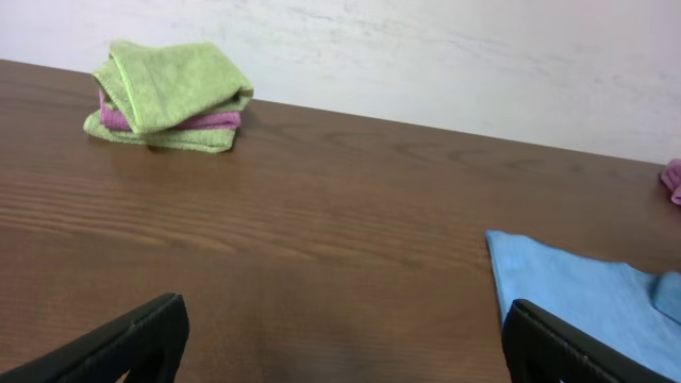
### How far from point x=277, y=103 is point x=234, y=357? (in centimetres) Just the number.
45.6

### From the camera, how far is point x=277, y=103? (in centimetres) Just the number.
60.5

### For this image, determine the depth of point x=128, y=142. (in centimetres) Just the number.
42.1

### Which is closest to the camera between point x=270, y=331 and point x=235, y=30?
point x=270, y=331

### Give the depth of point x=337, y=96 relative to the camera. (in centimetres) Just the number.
63.8

